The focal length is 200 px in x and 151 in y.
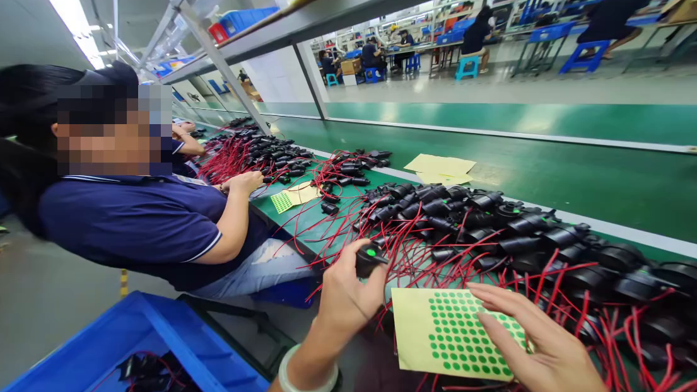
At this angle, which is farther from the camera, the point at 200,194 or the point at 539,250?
the point at 200,194

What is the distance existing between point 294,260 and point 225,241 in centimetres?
27.6

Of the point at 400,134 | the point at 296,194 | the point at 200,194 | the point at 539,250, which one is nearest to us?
the point at 539,250

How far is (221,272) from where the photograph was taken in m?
0.648

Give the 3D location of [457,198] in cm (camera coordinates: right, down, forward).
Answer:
(22.9, 0.6, 42.4)

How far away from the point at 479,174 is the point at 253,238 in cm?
81.1

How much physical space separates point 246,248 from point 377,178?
55.8 cm

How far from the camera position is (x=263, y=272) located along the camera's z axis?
682 millimetres

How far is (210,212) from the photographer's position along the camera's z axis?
1.803ft

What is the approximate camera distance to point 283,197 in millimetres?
695

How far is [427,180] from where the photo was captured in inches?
24.49

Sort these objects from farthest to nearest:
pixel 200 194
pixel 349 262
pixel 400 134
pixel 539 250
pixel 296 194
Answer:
1. pixel 400 134
2. pixel 296 194
3. pixel 200 194
4. pixel 539 250
5. pixel 349 262

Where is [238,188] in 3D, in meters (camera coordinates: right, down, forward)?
(-0.331, -0.030, 0.585)

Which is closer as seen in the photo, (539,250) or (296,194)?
(539,250)

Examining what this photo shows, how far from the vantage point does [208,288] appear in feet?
2.178

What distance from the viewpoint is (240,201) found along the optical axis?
583 mm

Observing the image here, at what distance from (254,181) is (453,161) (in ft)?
2.188

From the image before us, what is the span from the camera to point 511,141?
2.445 ft

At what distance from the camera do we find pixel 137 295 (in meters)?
0.543

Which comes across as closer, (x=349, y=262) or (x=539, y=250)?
(x=349, y=262)

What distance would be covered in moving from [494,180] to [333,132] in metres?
1.129

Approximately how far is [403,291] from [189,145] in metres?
1.525

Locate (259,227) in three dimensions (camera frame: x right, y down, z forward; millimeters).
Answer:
(-355, 163, 786)
